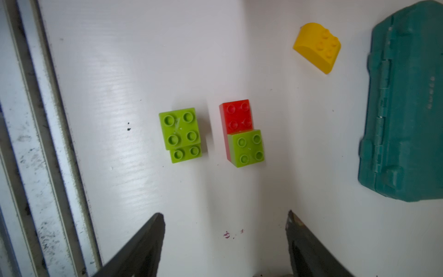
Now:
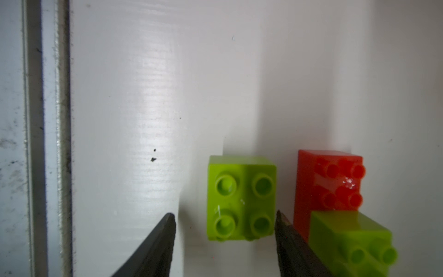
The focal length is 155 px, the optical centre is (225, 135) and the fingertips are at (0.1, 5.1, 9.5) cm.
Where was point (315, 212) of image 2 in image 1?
[229, 134]
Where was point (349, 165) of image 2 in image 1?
[239, 104]
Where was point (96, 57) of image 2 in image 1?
[74, 71]
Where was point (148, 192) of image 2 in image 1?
[130, 150]
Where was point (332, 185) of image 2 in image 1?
[233, 117]
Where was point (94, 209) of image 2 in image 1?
[95, 169]
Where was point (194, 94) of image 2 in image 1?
[146, 83]
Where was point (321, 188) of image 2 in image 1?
[228, 120]
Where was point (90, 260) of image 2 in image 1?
[100, 202]
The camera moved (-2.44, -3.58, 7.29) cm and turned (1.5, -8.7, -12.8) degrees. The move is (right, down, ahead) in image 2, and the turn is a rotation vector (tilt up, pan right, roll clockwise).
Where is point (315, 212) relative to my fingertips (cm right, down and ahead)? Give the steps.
Match in image 1: (229, 134)
Lens distortion: small
Corrected for the turn = (229, 134) rotated by (-1.5, 8.7, 12.8) degrees = (252, 142)
Disparity in y = 142 - 212 = -70 px
Pixels from centre = 142 - 135 = 7 px
Depth = (focal length × move down - pixels from centre × move ahead) / disparity = (155 × (-3.58) - 7 × 7.29) / (-70) = (-554.9 - 51.03) / (-70) = -605.93 / (-70) = 8.7 cm
Right of the camera ≈ 5.0 cm
Down from the camera ≈ 4.0 cm
From the fingertips = (right, down, depth) - fingertips = (5.0, 4.0, 8.7) - (0.1, 5.1, 9.5) = (4.9, -1.1, -0.8) cm
Between the fingers? maybe
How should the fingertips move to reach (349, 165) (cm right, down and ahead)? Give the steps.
Match in image 1: (239, 104)
Lens distortion: small
Corrected for the turn = (239, 104) rotated by (-1.5, 8.7, 12.8) degrees = (269, 114)
Disparity in x = 269 - 349 = -80 px
Pixels from centre = 269 - 225 = 44 px
Depth = (focal length × move right - pixels from centre × move ahead) / disparity = (155 × (-2.44) - 44 × 7.29) / (-80) = (-378.2 - 320.76) / (-80) = -698.96 / (-80) = 8.7 cm
Right of the camera = (x - centre x) × depth / focal length = (349 - 225) × 8.7 / 155 = 7.0 cm
Down from the camera = (y - centre y) × depth / focal length = (165 - 135) × 8.7 / 155 = 1.7 cm
From the fingertips = (right, down, depth) - fingertips = (7.0, 1.7, 8.7) - (0.1, 5.1, 9.5) = (6.9, -3.4, -0.8) cm
Between the fingers? no
